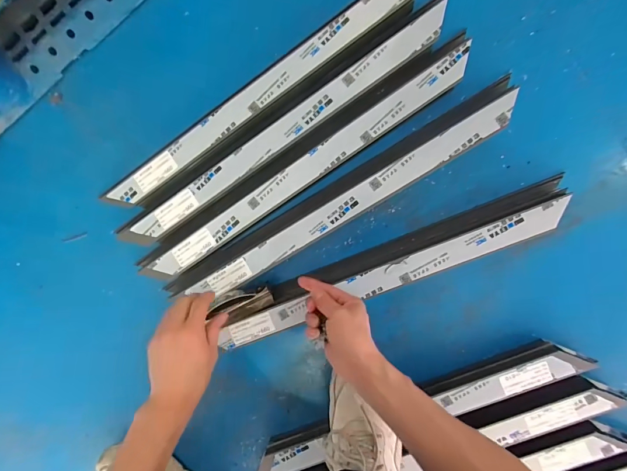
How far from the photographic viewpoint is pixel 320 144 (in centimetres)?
51.2

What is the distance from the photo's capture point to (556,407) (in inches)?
20.31

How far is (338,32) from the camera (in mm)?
495

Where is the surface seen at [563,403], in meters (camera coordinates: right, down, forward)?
(0.372, 0.250, 0.515)

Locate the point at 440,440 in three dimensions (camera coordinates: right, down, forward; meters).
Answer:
(0.136, 0.220, 0.372)

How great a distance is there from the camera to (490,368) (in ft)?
1.858

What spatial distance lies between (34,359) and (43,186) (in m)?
0.342

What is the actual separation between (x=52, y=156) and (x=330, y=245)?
0.516m

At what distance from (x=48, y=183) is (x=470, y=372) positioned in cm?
79.8

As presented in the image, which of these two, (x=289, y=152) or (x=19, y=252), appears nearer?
(x=289, y=152)

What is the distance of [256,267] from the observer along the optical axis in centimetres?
53.9

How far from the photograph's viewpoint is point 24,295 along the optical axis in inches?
25.80

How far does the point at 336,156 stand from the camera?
50.9 cm

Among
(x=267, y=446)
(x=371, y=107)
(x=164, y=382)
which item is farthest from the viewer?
(x=267, y=446)

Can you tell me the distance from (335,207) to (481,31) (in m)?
0.341

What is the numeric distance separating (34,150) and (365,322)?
2.107ft

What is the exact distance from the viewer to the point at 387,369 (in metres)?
0.409

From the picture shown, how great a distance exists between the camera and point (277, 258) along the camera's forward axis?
53.1 cm

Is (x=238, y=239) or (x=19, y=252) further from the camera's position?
(x=19, y=252)

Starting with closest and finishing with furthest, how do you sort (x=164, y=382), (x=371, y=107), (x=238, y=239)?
1. (x=164, y=382)
2. (x=371, y=107)
3. (x=238, y=239)

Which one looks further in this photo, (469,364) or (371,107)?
(469,364)

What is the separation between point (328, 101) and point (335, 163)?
0.295 ft

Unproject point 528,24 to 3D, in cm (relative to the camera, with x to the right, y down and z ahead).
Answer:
(31.6, -30.9, 50.8)
